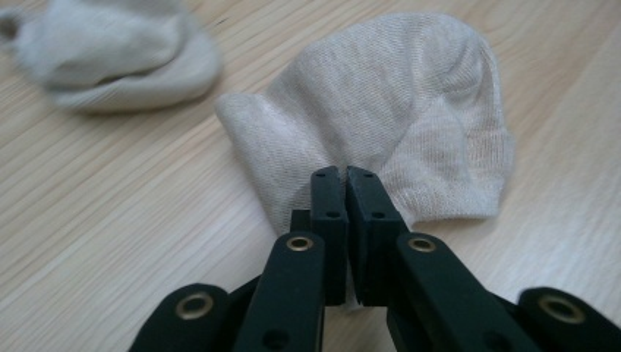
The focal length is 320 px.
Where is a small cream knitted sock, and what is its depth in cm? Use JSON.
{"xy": [380, 104], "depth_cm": 10.4}
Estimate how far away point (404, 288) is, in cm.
6.4
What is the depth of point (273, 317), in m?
0.051
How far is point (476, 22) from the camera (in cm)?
16.2
